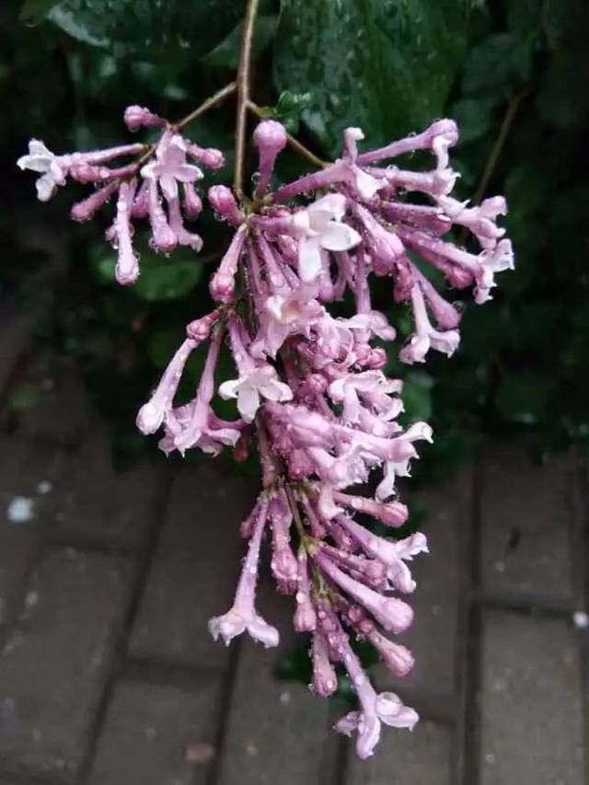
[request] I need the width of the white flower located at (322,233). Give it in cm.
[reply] 1.3 cm
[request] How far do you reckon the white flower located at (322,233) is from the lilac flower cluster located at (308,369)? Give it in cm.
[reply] 2.4 cm
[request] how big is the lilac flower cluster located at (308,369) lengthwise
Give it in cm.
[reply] 9.7 cm
